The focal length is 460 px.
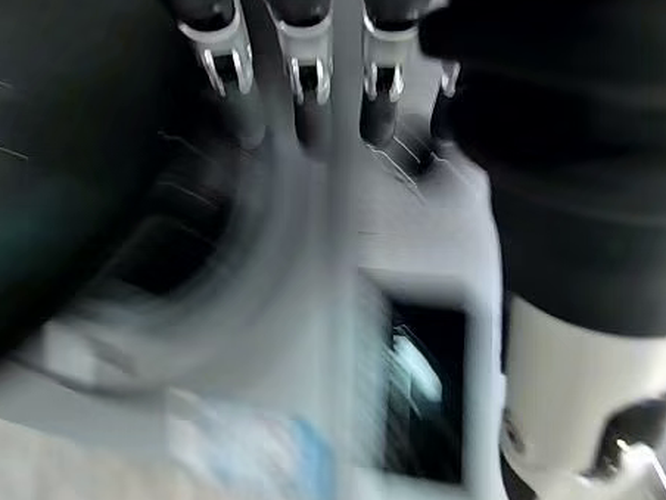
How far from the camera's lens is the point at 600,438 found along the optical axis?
8.4 cm

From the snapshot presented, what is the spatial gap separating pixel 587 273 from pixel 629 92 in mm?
26

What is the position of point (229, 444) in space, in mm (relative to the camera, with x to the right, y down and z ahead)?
(-90, 170, 417)

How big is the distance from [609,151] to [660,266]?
1.6 centimetres

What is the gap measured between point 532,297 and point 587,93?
38mm

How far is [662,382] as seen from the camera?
6.6cm

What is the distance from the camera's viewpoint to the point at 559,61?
0.049 meters

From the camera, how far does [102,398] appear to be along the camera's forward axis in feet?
1.490

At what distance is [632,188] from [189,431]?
443mm

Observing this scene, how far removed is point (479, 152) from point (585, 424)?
56mm

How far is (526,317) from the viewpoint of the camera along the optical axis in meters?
0.081

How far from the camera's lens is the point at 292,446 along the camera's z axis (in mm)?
397

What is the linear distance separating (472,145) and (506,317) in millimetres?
41

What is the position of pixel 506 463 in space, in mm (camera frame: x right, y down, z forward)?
(46, 57, 122)

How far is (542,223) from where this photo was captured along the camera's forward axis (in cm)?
6.4

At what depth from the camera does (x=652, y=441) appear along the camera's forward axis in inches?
3.01

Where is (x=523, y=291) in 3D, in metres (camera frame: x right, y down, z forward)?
(0.033, 0.007, 0.078)

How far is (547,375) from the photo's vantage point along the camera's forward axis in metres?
0.083
